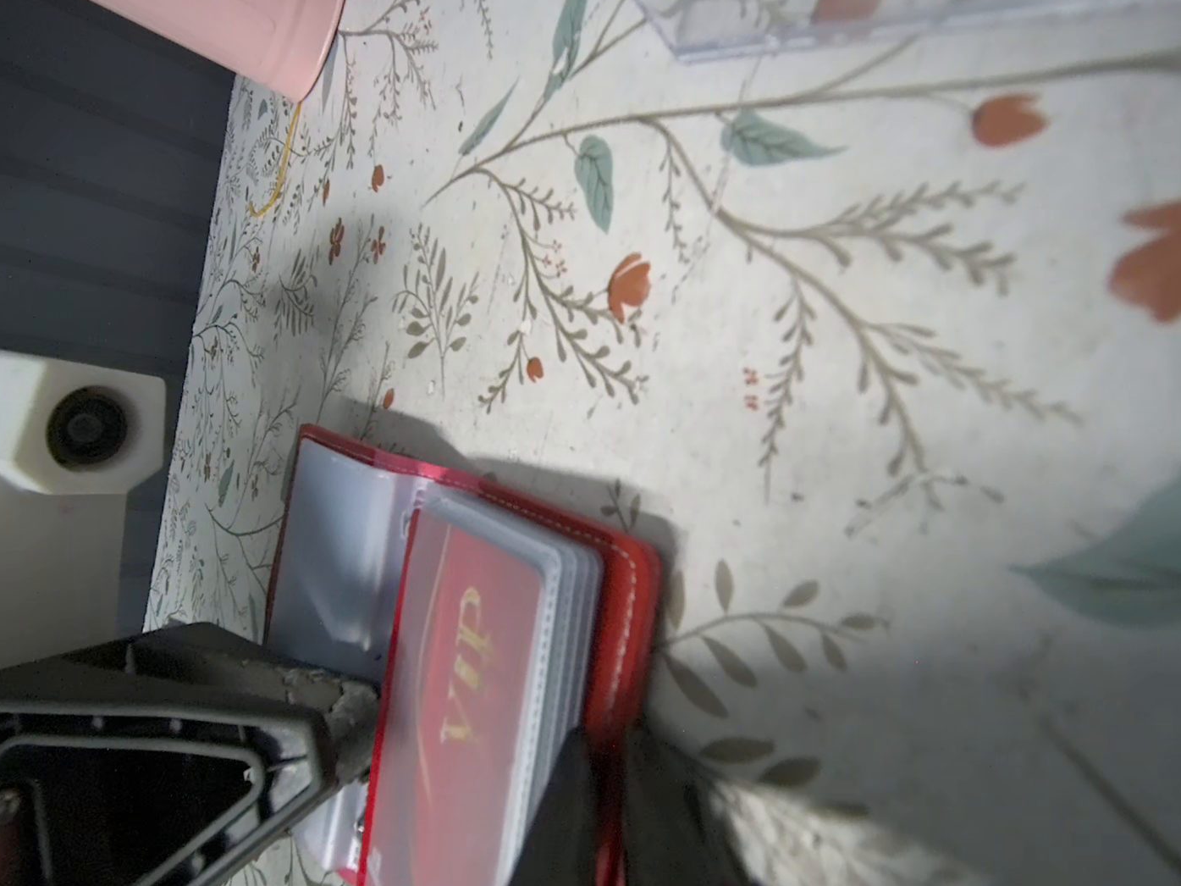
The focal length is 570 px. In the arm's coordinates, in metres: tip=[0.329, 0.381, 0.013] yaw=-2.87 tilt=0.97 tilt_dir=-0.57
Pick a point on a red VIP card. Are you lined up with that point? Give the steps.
Red VIP card: pixel (453, 762)
Going straight down, the gripper lands at: (621, 763)
Gap right in the picture ≈ -0.028 m
Gap up in the picture ≈ -0.003 m
Picture right, in the arm's axes = (cos(yaw), sin(yaw)) = (cos(-2.87), sin(-2.87)) = (-0.963, -0.268)
Picture up, in the arm's axes = (-sin(yaw), cos(yaw)) = (0.268, -0.963)
Move = gap right × picture right + gap up × picture up = -0.028 × (-0.963, -0.268) + (-0.003) × (0.268, -0.963) = (0.026, 0.010) m
New position = tip + move = (0.329, 0.381) + (0.026, 0.010) = (0.355, 0.391) m
Distance to move = √(0.026² + 0.010²) = 0.028 m
Lined up (within 0.02 m)? 0.028 ≥ 0.02, so no
